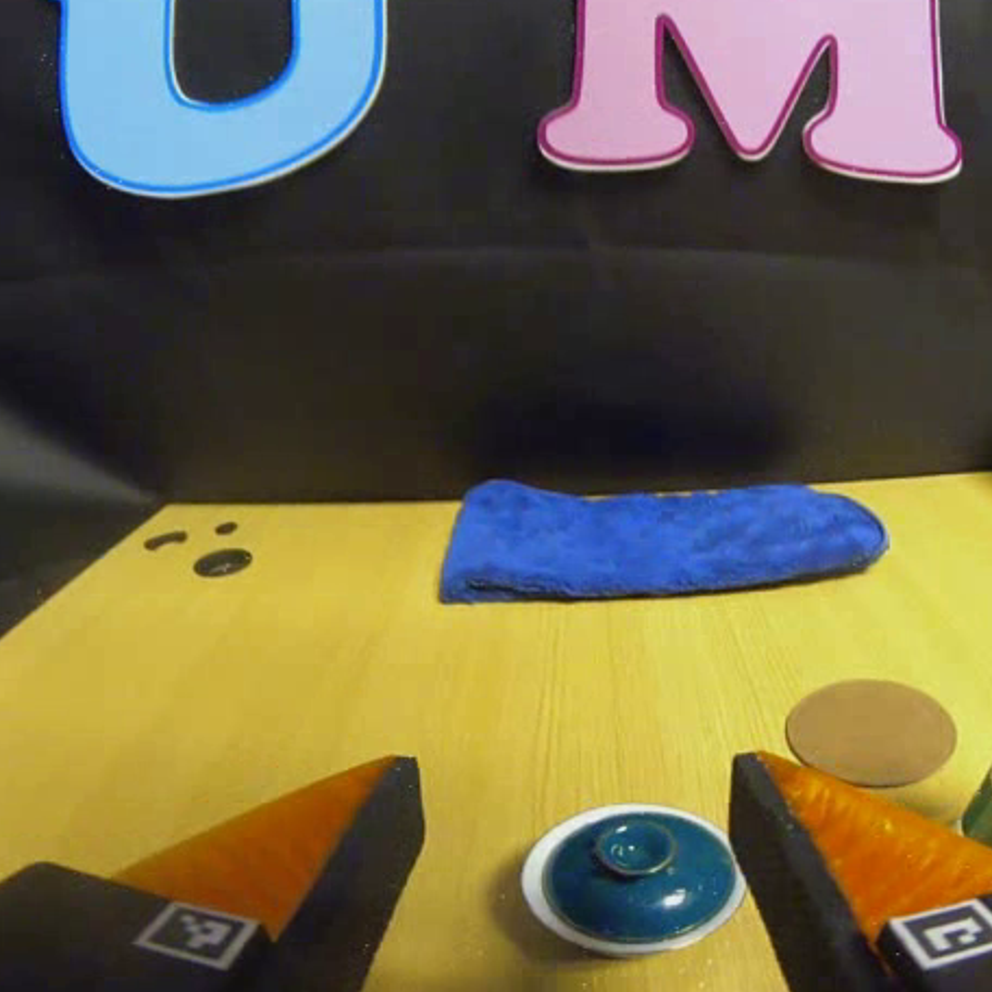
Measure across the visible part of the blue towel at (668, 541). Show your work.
True size ≈ 35.3 cm
Endpoints: (451, 541), (886, 541)
Size in pixels = 886 - 451 = 435 px
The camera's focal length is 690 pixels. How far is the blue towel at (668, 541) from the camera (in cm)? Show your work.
Distance from the camera = focal length · true size / size in pixels = 690 · 35.3 / 435 = 56.0 cm
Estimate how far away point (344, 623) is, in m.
0.480
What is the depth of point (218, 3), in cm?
39.8
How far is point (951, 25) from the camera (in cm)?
41.8
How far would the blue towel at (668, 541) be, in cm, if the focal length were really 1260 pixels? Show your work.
Distance from the camera = focal length · true size / size in pixels = 1260 · 35.3 / 435 = 102.2 cm
